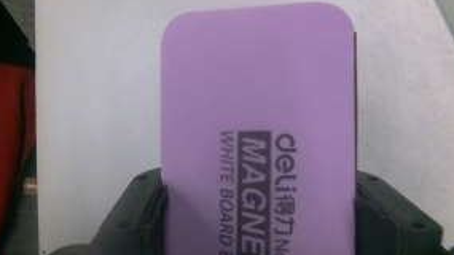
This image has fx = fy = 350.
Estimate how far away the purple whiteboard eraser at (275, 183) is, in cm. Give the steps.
Physical span ≈ 4.4 cm
Edges: (164, 183), (354, 183)
Apparent span = 354 - 164 = 190 px
Depth = focal length · physical span / apparent span = 350 · 4.4 / 190 = 8.1 cm
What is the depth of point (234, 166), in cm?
7.9
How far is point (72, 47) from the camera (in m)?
0.170
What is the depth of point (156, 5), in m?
0.169
